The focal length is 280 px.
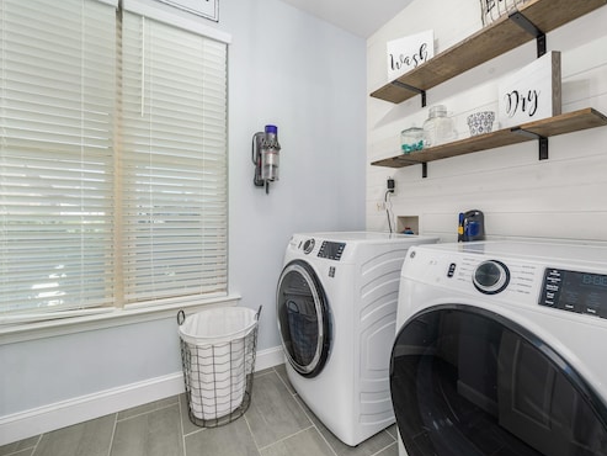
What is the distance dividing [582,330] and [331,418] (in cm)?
112

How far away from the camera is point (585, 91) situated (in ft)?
3.30

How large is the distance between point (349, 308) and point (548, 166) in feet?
3.58

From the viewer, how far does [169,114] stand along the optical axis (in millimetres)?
1722

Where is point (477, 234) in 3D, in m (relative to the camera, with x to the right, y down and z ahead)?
(0.91, 0.03, 1.37)

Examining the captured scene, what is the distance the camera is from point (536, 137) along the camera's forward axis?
1.14 meters

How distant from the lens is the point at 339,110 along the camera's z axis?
2.18m

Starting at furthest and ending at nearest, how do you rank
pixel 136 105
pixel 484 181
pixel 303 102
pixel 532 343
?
pixel 303 102, pixel 136 105, pixel 484 181, pixel 532 343

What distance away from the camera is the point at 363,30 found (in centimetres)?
218

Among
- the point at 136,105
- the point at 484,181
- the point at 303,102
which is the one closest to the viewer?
the point at 484,181

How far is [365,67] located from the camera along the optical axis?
230 centimetres

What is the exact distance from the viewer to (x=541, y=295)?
1.86ft

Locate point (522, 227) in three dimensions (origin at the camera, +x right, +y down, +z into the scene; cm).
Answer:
(105, 0, 124)

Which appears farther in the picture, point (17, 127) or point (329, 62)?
point (329, 62)

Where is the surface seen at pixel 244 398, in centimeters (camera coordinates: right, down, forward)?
(-31, 93, 162)

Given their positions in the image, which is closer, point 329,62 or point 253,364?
point 253,364

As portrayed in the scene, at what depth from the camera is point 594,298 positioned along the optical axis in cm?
50

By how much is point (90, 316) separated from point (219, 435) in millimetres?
871

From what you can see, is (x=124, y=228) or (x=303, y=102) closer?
(x=124, y=228)

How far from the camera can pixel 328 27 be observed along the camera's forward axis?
83.8 inches

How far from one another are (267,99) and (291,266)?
3.81 ft

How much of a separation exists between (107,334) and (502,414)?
1773 mm

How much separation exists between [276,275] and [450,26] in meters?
1.91
